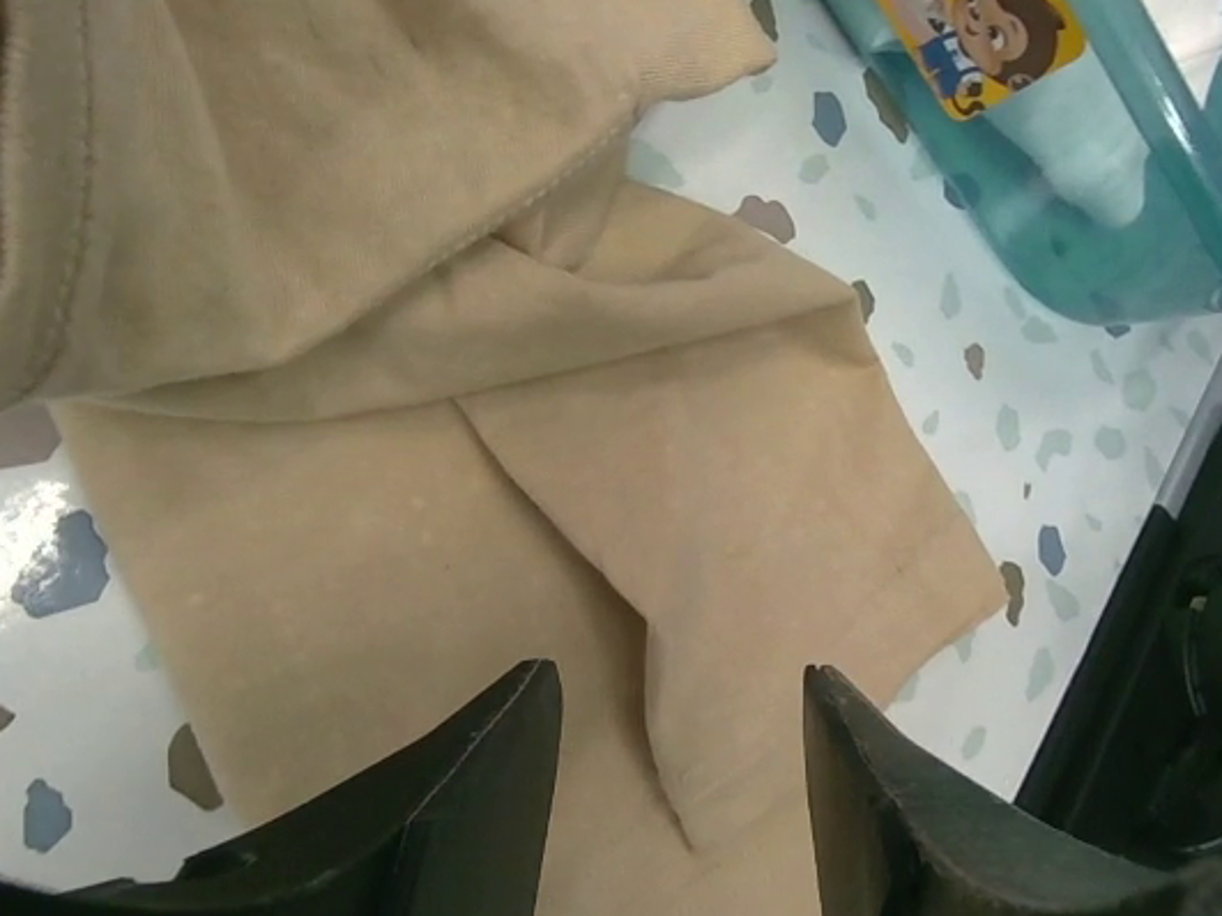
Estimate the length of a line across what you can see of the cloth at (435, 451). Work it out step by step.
Real span ≈ 15.9 cm
Opposite edges: (129, 584), (834, 279)
Span in the image = √((834 − 129)² + (584 − 279)²) = 768 px
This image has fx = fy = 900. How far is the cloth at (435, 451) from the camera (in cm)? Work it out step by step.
Distance = focal length × real span ÷ span in the image = 900 × 15.9 ÷ 768 = 18.6 cm
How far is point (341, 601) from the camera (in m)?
0.176
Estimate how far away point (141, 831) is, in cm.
15.6
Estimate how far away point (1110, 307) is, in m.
0.275
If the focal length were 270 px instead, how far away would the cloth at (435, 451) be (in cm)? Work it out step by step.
Distance = focal length × real span ÷ span in the image = 270 × 15.9 ÷ 768 = 5.6 cm
